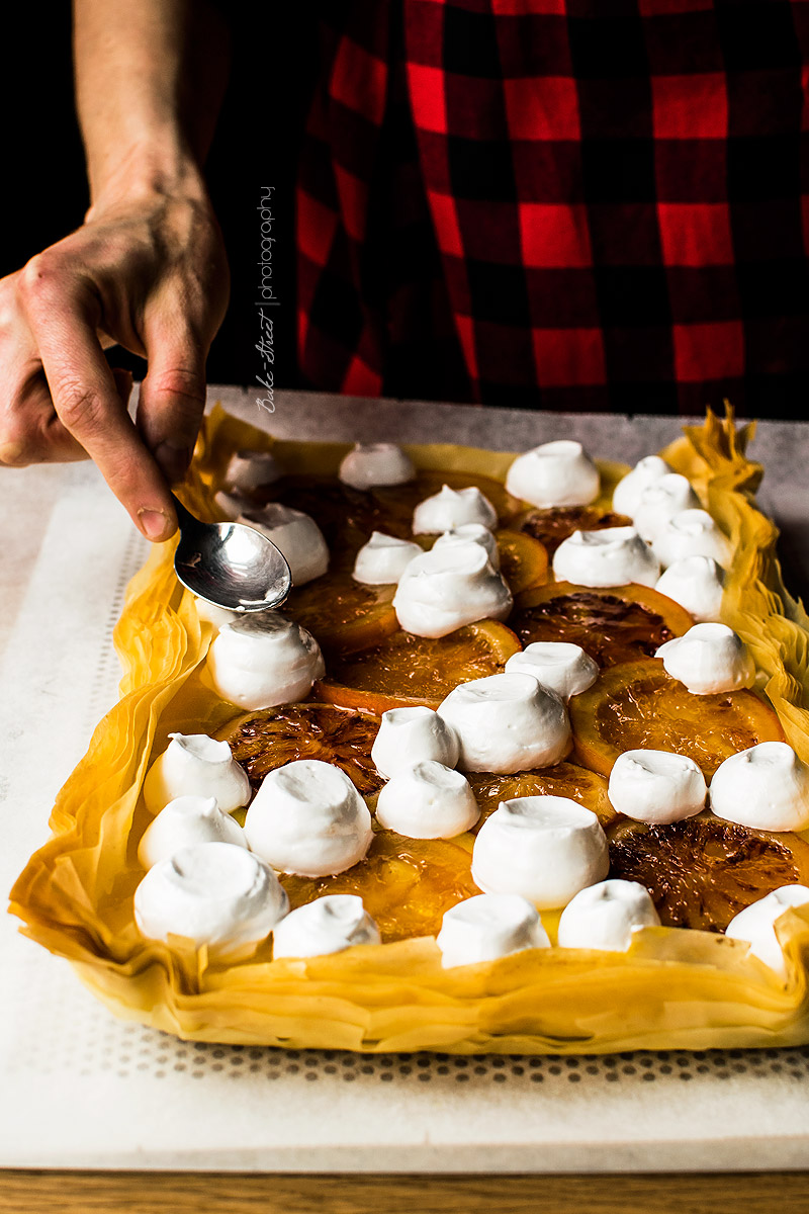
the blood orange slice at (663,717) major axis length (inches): 2.9
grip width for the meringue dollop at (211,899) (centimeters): 4.5
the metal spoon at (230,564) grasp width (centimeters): 3.3
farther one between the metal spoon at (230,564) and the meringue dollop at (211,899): metal spoon
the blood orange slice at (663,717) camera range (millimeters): 640
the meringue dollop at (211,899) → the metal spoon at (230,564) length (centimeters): 18.4
